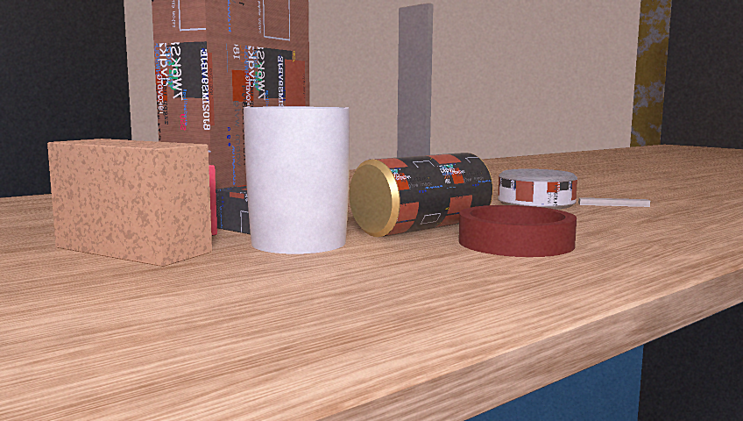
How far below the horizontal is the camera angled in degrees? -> 10 deg
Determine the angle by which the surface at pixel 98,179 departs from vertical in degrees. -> 0 deg
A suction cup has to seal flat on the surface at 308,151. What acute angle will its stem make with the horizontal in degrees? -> 1 deg
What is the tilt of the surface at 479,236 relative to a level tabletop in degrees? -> 90 deg
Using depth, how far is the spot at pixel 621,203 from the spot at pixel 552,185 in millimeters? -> 93 mm
